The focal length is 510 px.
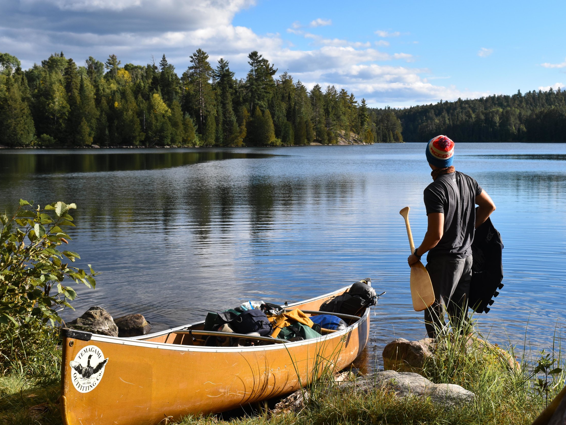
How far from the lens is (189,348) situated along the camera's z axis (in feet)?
13.0

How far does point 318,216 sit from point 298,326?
38.1ft

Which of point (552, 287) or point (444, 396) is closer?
point (444, 396)

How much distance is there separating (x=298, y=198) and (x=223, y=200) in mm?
3188

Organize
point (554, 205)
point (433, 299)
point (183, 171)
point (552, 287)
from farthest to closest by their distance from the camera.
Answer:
point (183, 171) → point (554, 205) → point (552, 287) → point (433, 299)

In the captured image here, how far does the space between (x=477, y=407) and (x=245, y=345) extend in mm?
2192

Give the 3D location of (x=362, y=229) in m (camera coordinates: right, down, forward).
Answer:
(2.22, 0.47, 14.25)

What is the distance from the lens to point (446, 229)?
14.6 feet

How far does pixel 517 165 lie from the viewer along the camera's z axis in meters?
41.7

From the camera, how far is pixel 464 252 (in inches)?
180

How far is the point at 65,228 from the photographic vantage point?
13866 mm

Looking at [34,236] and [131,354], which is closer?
[131,354]

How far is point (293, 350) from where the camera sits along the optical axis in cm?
476

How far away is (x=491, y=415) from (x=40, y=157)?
62539 mm

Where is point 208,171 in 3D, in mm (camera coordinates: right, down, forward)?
(-5446, -2986, 37503)

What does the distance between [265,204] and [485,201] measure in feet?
50.5

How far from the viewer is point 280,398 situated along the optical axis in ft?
16.4

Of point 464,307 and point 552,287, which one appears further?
point 552,287

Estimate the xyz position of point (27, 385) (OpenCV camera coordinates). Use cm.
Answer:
(-216, 145, 434)

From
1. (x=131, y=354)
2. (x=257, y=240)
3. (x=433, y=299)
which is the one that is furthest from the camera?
(x=257, y=240)

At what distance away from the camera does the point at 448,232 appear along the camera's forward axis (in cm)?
448

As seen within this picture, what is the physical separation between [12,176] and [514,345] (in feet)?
103

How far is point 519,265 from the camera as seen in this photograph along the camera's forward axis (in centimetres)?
1014
